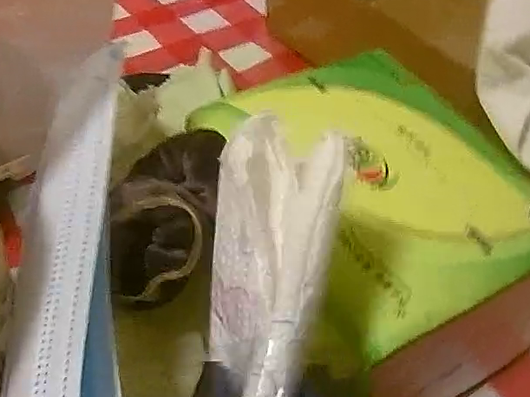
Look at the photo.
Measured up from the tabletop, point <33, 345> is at 3.3 in.
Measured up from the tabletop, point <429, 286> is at 3.2 in.
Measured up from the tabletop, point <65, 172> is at 3.7 in.
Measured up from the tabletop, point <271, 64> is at 0.0 in.
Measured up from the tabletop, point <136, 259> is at 2.9 in.
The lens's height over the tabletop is 9.2 in.
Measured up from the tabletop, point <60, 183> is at 3.6 in.
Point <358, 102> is 3.2 in above the tabletop.
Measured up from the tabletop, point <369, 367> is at 3.0 in.
